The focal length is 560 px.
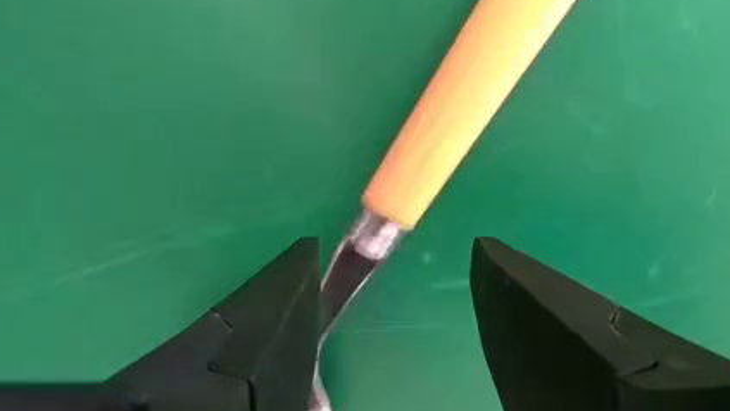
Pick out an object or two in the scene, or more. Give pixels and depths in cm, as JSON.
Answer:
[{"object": "orange-handled spoon", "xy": [506, 50], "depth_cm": 11.4}]

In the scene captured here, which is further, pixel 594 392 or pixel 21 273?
pixel 21 273

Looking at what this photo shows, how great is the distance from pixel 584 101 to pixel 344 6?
5.6 centimetres

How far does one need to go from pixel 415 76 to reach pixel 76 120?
80 mm

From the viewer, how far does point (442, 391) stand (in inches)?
5.09

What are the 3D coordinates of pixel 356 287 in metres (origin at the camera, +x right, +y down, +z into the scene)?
(-0.002, 0.018, 0.125)

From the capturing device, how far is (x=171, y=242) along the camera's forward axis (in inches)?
5.17

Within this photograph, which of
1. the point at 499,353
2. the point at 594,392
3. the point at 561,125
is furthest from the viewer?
the point at 561,125

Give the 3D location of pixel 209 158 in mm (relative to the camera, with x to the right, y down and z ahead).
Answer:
(-36, -11, 129)

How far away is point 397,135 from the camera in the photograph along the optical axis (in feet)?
0.40

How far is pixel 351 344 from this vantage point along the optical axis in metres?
0.13

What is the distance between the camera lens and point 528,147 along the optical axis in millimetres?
122

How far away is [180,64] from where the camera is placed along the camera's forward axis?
0.417 ft

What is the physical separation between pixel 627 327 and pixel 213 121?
9.4cm

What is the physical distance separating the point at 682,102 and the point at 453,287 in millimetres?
63

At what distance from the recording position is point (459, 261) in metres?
0.12

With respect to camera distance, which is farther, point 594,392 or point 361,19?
point 361,19

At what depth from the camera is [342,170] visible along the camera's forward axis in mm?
126
